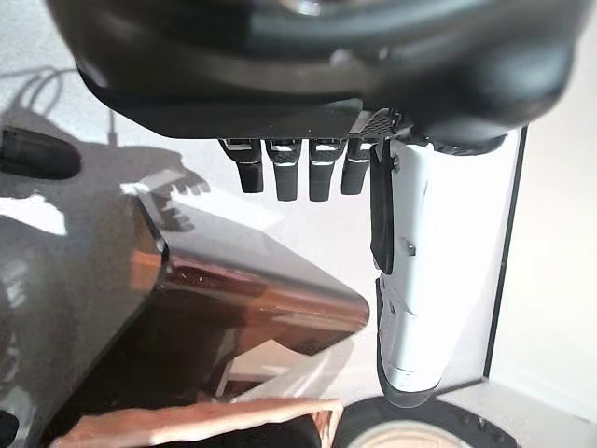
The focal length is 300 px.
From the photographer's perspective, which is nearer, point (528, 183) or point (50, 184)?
point (50, 184)

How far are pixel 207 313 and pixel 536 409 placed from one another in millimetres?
1431

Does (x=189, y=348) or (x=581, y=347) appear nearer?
(x=189, y=348)

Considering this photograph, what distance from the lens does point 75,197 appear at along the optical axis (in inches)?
19.29

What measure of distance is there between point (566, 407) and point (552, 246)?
0.583m

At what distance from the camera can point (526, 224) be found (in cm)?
124.9

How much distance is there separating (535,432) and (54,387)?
1346mm

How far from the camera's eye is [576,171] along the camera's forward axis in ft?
3.613

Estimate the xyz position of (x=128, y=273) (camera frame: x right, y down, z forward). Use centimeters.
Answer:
(-31.2, 9.5, 54.1)

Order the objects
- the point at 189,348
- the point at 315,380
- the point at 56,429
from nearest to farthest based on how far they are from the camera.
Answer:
the point at 189,348 → the point at 56,429 → the point at 315,380

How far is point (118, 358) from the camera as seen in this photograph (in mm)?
284

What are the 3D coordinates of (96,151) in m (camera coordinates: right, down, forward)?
(-0.342, -0.112, 0.502)

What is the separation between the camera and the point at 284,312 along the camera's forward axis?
0.969 ft

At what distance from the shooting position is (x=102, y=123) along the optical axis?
503 mm

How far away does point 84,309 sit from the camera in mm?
509

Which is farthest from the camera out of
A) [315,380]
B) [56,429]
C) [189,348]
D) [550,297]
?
[550,297]

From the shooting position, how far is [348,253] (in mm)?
859

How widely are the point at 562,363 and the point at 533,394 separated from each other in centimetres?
18.4

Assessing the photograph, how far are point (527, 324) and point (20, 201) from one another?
159.7 cm

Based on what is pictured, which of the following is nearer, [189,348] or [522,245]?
[189,348]

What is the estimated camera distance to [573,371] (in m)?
1.095

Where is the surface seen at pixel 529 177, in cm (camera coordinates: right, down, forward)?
(90.9, -17.1, 123.8)

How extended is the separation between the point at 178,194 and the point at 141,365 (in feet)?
1.152
